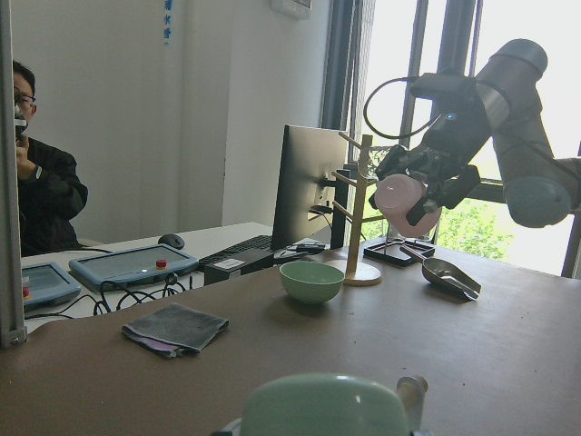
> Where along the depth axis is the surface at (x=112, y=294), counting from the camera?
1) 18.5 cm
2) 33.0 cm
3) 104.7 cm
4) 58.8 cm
3) 104.7 cm
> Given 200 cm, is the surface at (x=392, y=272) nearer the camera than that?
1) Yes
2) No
1) Yes
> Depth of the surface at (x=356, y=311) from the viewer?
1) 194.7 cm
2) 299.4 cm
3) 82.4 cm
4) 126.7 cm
3) 82.4 cm
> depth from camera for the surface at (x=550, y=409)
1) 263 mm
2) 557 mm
2) 557 mm
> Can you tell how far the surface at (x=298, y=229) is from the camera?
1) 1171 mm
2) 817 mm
1) 1171 mm
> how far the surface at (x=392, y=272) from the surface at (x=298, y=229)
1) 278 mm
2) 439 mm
1) 278 mm
